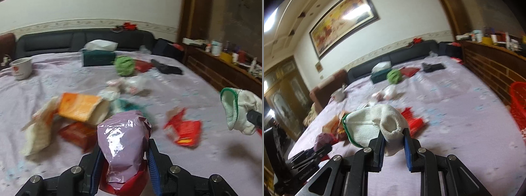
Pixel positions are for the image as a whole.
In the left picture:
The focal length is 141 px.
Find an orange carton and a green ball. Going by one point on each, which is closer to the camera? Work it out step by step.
Orange carton: at (79, 108), depth ≈ 22.0 cm
Green ball: at (124, 65), depth ≈ 46.3 cm
Comparison: 22.0 < 46.3
Answer: orange carton
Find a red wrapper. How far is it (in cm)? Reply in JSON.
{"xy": [184, 132], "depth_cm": 24.4}
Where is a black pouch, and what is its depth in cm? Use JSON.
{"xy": [167, 67], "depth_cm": 56.1}
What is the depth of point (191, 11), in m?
1.120
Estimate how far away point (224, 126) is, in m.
0.286
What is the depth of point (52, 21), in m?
1.418
